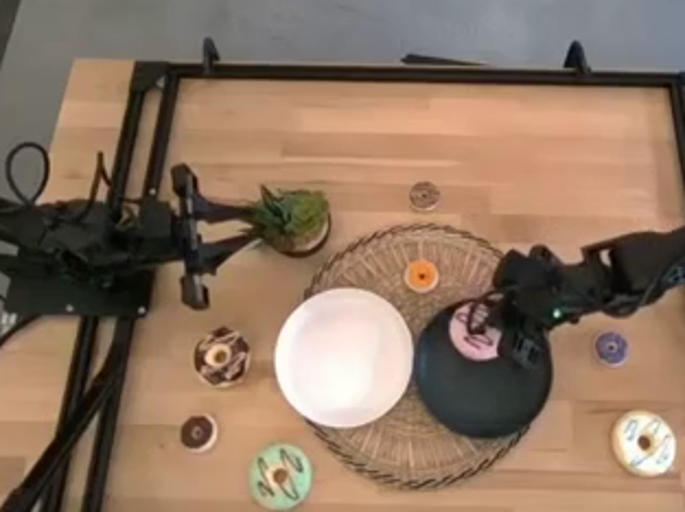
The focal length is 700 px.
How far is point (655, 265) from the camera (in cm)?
77.1
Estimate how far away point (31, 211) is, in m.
0.88
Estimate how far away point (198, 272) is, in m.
0.86
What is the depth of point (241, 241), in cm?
86.8
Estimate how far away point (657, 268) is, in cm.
76.9
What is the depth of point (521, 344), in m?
0.87
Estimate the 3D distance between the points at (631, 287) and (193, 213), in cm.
53.7
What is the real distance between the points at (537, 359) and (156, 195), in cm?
50.4
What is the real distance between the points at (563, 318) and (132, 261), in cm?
53.9
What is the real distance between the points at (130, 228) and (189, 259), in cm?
8.7
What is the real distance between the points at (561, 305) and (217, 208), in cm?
43.5
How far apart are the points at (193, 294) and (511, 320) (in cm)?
40.1
